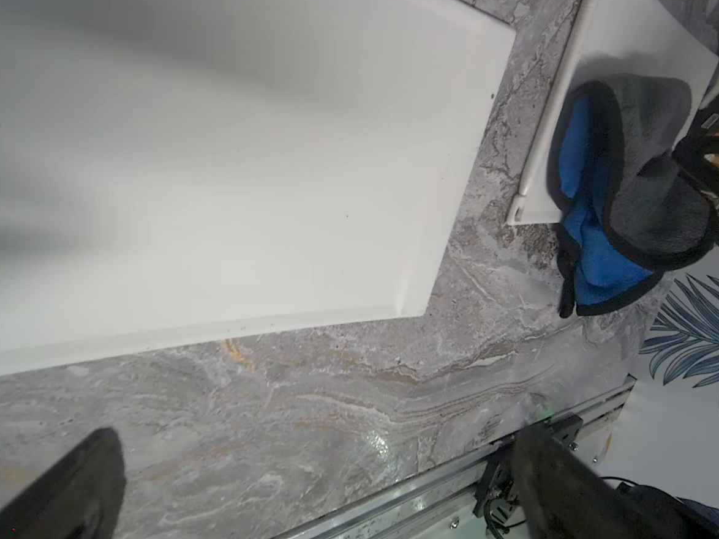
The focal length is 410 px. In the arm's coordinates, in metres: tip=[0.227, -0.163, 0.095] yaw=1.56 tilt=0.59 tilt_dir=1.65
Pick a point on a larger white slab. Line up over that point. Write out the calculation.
Larger white slab: pixel (122, 128)
Spot straight below the gripper: (199, 284)
Gap right in the image: about -0.018 m
Gap up in the image: about 0.059 m
Image right, in the arm's axes = (cos(yaw), sin(yaw)) = (cos(1.56), sin(1.56)) = (0.011, 1.000)
Image up, in the arm's axes = (-sin(yaw), cos(yaw)) = (-1.000, 0.011)
Move = gap right * image right + gap up * image up = -0.018 * (0.011, 1.000) + 0.059 * (-1.000, 0.011) = (-0.059, -0.017) m
New position = tip + move = (0.227, -0.163) + (-0.059, -0.017) = (0.168, -0.180) m
Length of the move = sqrt((-0.059)^2 + (-0.017)^2) = 0.061 m
Lined up already (within 0.02 m)? 0.061 >= 0.02, so no
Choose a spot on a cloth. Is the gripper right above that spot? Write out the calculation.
Cloth: pixel (587, 241)
Spot straight below the gripper: (199, 284)
Gap right in the image: about 0.280 m
Gap up in the image: about -0.050 m (as if seen from straight overhead; perspective puts the point's pixel above the landing spot)
Image right, in the arm's axes = (cos(yaw), sin(yaw)) = (cos(1.56), sin(1.56)) = (0.011, 1.000)
Image up, in the arm's axes = (-sin(yaw), cos(yaw)) = (-1.000, 0.011)
Move = gap right * image right + gap up * image up = 0.280 * (0.011, 1.000) + (-0.050) * (-1.000, 0.011) = (0.053, 0.279) m
New position = tip + move = (0.227, -0.163) + (0.053, 0.279) = (0.280, 0.116) m
Length of the move = sqrt(0.053^2 + 0.279^2) = 0.284 m
Lined up (within 0.02 m)? 0.284 >= 0.02, so no
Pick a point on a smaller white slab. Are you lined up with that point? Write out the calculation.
Smaller white slab: pixel (633, 12)
Spot straight below the gripper: (199, 284)
Gap right in the image: about 0.291 m
Gap up in the image: about 0.095 m
Image right, in the arm's axes = (cos(yaw), sin(yaw)) = (cos(1.56), sin(1.56)) = (0.011, 1.000)
Image up, in the arm's axes = (-sin(yaw), cos(yaw)) = (-1.000, 0.011)
Move = gap right * image right + gap up * image up = 0.291 * (0.011, 1.000) + 0.095 * (-1.000, 0.011) = (-0.092, 0.292) m
New position = tip + move = (0.227, -0.163) + (-0.092, 0.292) = (0.135, 0.129) m
Length of the move = sqrt((-0.092)^2 + 0.292^2) = 0.306 m
Lined up (within 0.02 m)? 0.306 >= 0.02, so no
